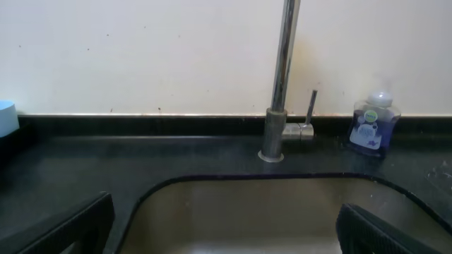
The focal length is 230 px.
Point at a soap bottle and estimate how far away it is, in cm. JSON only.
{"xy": [376, 113], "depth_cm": 38.2}
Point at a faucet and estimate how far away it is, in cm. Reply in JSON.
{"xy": [280, 131], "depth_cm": 36.0}
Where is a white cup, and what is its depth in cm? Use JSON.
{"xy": [8, 113], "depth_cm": 36.9}
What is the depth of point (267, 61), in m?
0.402
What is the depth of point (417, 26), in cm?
39.5
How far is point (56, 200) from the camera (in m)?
0.286
